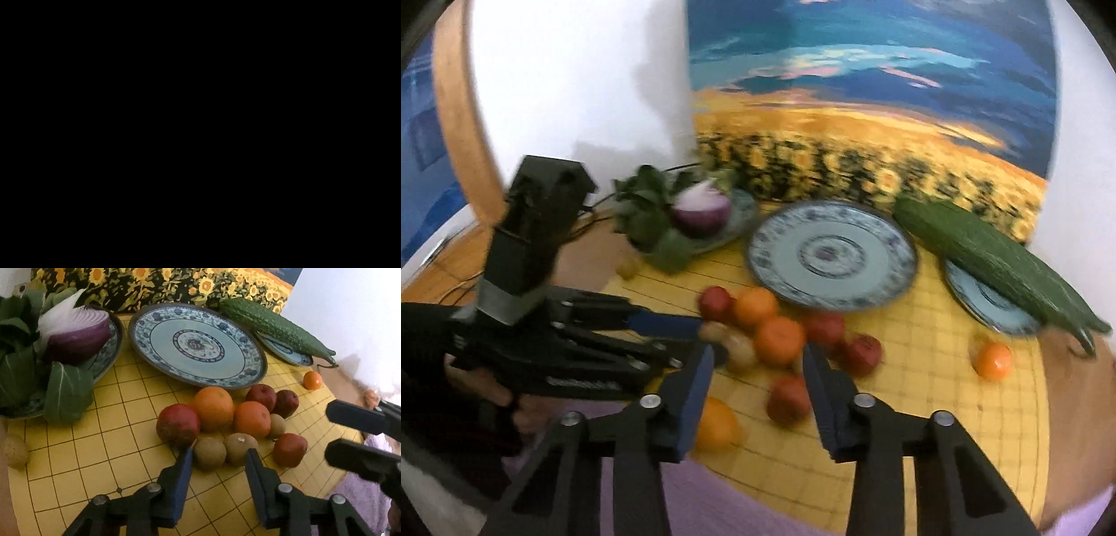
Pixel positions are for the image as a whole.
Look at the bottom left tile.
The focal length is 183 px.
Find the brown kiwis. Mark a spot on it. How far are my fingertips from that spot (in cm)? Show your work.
Where the fingertips would meet: at (216, 453), depth ≈ 13.1 cm
Brown kiwis: at (210, 453), depth ≈ 12.0 cm
Forward = object depth − fingertip depth = 12.0 − 13.1 = -1.1 cm
Right of the fingertips ≈ -0.4 cm
Down from the fingertips ≈ -0.3 cm
Distance = √(forward² + right² + down²) = √((-1.1)² + (-0.4)² + (-0.3)²) = 1.2 cm
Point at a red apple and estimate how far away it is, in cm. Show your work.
Location: (178, 425)
Opposite edges: (159, 414), (197, 436)
Apparent span = √((197 − 159)² + (436 − 414)²) = 44 px
Physical span ≈ 3.0 cm
Depth = focal length × physical span / apparent span = 183 × 3.0 / 44 = 12.5 cm
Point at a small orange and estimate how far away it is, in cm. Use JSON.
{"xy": [312, 380], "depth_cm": 25.5}
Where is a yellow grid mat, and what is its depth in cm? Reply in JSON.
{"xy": [105, 441], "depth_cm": 11.3}
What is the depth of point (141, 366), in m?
0.17
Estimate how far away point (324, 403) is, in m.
0.27
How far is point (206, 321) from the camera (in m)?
0.26
